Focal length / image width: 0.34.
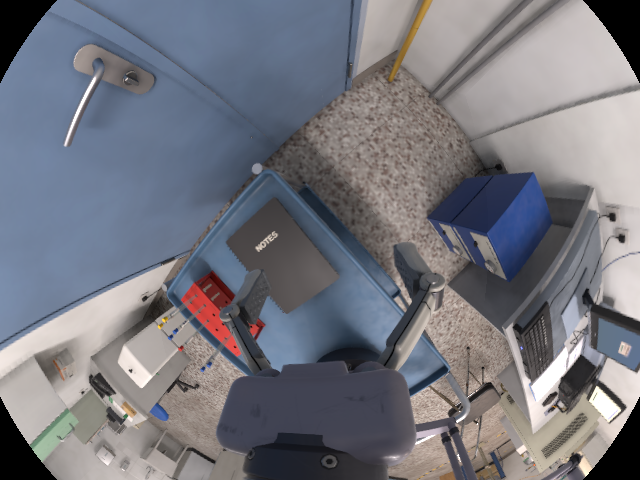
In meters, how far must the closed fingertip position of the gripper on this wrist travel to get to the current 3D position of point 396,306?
0.35

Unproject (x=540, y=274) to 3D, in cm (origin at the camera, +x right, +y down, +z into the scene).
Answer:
(104.8, 16.4, 62.3)

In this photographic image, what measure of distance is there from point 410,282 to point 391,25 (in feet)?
3.76

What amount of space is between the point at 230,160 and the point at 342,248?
70.1 cm

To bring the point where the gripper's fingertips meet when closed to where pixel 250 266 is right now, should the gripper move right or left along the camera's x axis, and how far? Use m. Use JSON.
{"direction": "left", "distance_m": 0.154}

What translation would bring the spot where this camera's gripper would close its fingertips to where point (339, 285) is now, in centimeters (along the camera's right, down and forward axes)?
(3.6, 7.7, 31.9)

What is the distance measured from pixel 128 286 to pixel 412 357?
4.285ft

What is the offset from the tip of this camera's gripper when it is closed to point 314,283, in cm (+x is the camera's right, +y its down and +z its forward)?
(-1.6, 7.1, 30.9)

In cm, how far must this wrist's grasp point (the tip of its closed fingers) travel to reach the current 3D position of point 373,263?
91.9

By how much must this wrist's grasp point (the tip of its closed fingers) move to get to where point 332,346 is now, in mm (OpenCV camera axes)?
(25, 241, 351)

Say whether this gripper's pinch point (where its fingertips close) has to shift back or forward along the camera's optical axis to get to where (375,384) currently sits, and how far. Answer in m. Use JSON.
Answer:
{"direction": "back", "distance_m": 0.084}

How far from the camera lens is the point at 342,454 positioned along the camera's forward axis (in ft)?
0.10

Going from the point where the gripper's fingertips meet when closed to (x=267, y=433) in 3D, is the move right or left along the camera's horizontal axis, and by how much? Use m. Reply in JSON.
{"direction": "left", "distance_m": 0.018}

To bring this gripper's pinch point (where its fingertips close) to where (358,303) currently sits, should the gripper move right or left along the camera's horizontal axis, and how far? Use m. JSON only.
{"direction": "right", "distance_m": 0.079}

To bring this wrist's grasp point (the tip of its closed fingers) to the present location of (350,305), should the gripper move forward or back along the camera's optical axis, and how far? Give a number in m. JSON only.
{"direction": "forward", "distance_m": 0.326}

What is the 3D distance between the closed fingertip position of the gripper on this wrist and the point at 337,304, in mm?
352

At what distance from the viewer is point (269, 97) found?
0.64 metres

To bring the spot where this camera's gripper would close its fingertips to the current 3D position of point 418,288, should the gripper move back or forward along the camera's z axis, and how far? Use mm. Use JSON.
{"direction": "back", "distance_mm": 36}

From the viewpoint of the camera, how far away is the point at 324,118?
3.559 ft

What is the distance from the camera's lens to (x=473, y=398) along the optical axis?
92.2 centimetres
